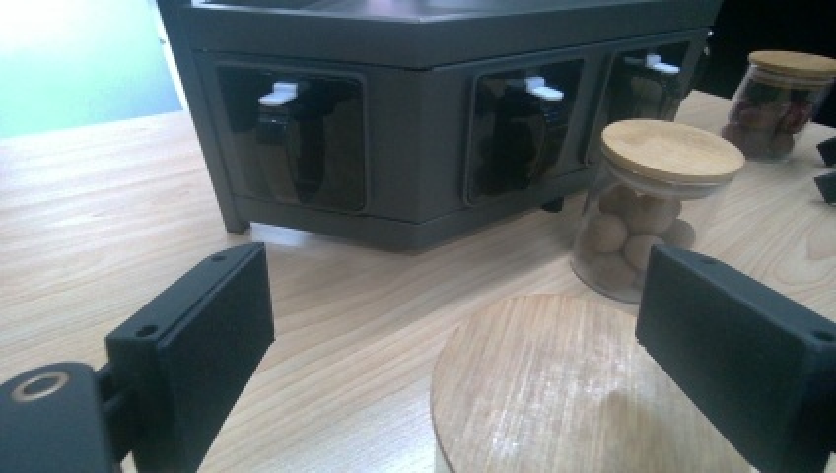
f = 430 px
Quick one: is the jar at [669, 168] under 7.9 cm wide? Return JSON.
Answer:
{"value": true}
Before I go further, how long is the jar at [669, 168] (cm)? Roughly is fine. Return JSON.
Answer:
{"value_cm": 10}
